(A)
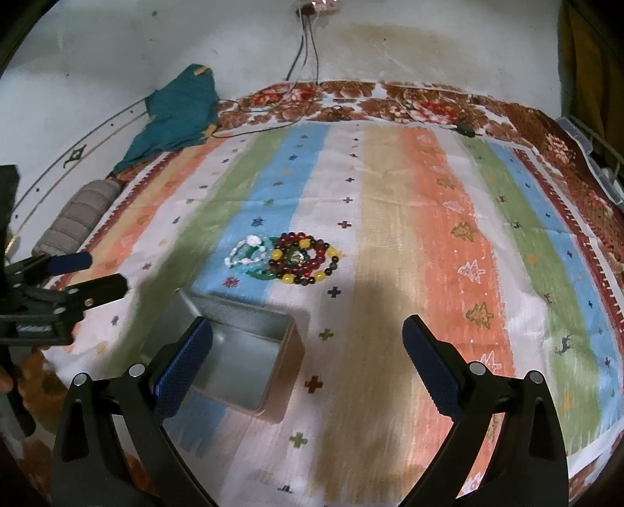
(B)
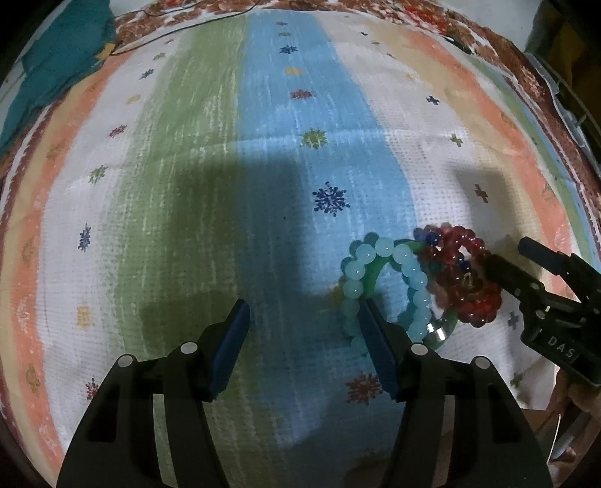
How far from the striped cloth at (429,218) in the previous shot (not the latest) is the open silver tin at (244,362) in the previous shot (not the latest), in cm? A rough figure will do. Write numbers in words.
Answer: thirty-three centimetres
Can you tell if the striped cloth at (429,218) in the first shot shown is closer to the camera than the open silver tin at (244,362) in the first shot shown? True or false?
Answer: false
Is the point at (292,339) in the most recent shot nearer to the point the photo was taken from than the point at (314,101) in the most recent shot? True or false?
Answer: true
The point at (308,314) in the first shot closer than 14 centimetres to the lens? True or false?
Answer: false
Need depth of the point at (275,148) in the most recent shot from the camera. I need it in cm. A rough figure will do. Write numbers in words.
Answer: fifteen centimetres
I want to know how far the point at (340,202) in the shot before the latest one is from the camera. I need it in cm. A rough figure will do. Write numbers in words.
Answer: thirty-nine centimetres
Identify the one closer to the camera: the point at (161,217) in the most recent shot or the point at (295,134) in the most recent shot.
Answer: the point at (161,217) in the most recent shot
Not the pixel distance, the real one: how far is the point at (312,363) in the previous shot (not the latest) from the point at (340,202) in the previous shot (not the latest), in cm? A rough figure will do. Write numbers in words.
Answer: twenty-six centimetres
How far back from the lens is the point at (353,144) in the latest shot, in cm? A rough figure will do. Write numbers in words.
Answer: sixteen centimetres
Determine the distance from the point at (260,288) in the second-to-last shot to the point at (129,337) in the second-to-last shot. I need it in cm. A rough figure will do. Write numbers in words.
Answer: twenty-two centimetres
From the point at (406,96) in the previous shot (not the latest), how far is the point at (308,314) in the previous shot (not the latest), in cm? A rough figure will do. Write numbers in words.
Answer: eighty-four centimetres
